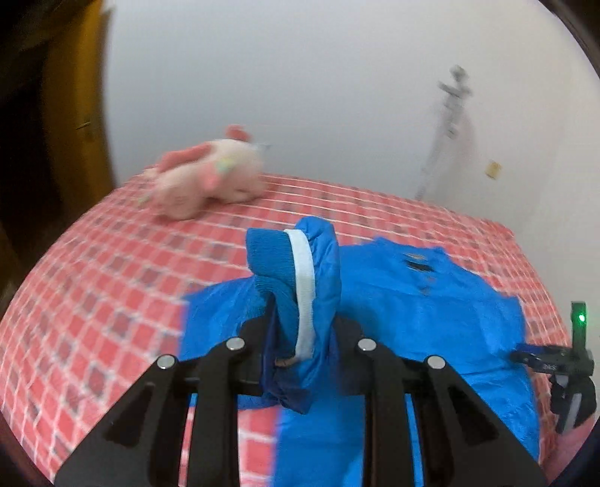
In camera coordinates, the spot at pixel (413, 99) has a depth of 75.0 cm.
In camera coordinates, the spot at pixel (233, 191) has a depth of 52.0 cm.
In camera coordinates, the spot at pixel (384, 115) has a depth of 82.4 cm.
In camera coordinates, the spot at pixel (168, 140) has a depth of 99.5 cm.
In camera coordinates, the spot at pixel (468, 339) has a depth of 29.5 cm.
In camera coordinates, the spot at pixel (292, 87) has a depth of 80.7 cm.
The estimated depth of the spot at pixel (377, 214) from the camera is 58.7 cm.
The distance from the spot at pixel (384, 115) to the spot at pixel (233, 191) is 73.4 cm.
